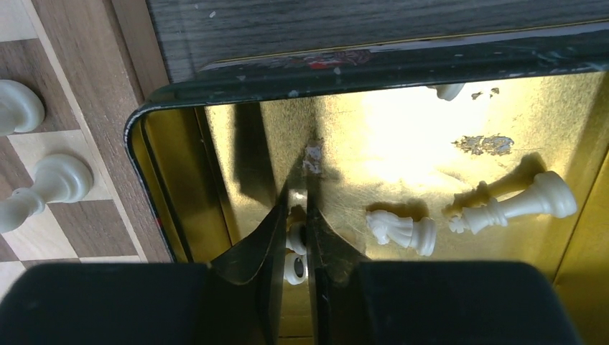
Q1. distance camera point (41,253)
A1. approx. 5.7 inches

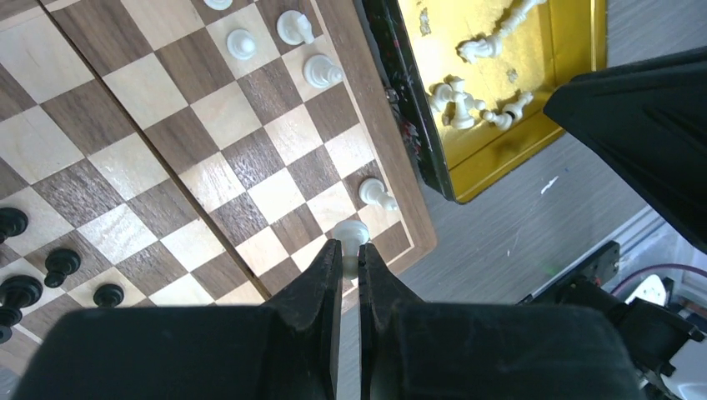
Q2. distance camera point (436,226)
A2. approx. 14.0 inches

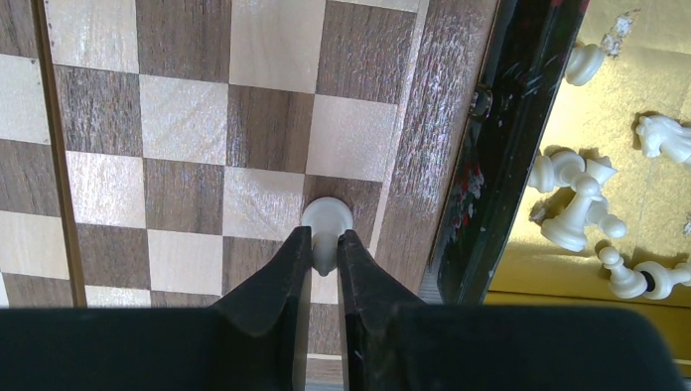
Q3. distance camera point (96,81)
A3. approx. 5.6 inches

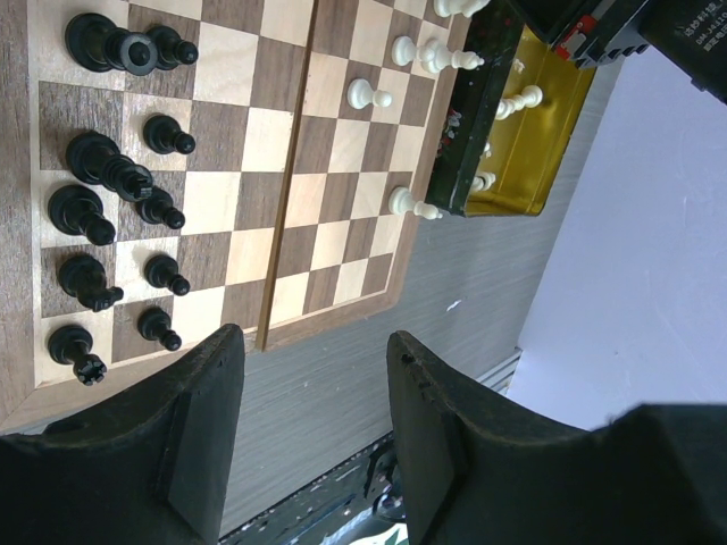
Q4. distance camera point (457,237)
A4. approx. 20.0 inches

